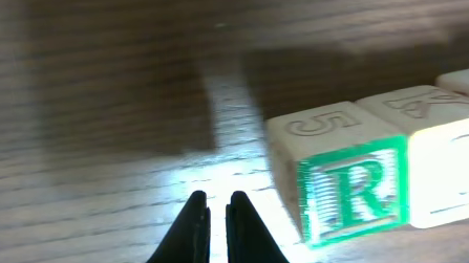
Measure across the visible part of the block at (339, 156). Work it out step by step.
Actual span ≈ 3.8 cm
Edges: (328, 106), (357, 235)
Apparent span = √((357 − 328)² + (235 − 106)²) = 132 px
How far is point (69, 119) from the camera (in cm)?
10.4
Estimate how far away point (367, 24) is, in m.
0.11
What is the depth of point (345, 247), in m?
0.13
